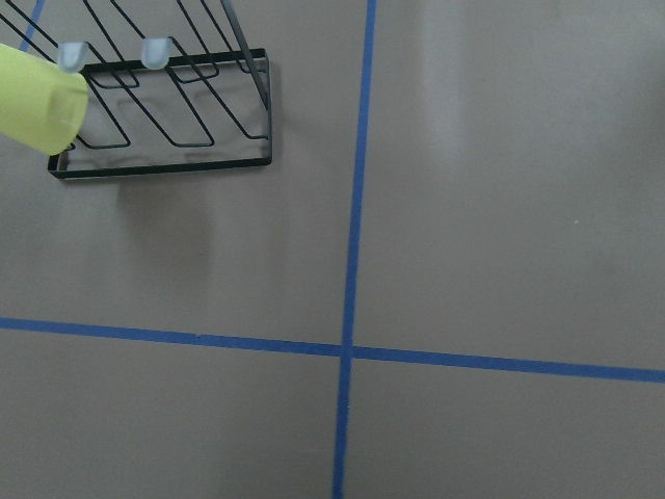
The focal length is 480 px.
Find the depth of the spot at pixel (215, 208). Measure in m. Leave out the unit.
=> 0.471
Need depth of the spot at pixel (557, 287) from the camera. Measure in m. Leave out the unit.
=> 0.418
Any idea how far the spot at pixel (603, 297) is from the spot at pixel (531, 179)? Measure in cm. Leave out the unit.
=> 12.3
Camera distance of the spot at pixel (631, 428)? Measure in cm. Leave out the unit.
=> 37.8
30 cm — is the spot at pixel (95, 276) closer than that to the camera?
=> No.
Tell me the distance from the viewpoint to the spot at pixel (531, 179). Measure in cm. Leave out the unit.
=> 45.1
